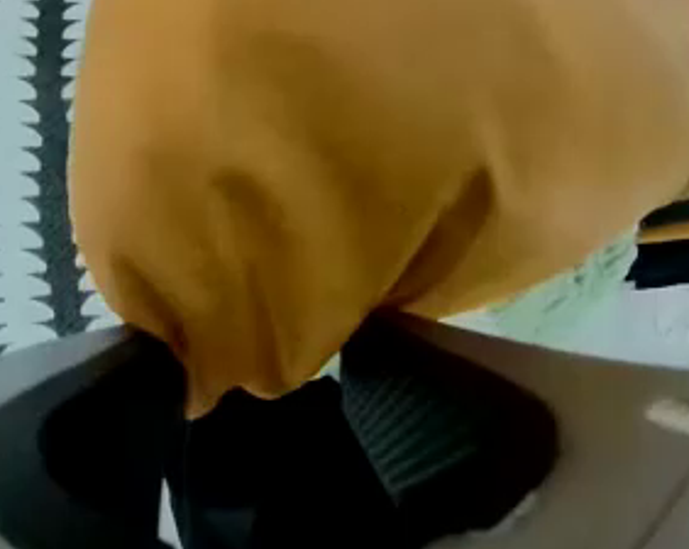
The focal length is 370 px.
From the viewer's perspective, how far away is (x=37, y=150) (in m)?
0.180

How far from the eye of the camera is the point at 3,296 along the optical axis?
0.190m

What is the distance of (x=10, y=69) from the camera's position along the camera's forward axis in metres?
0.155

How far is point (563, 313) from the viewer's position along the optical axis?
311 mm

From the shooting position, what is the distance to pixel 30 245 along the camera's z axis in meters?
0.192

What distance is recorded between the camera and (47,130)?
7.07 inches

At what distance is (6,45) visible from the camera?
0.483ft
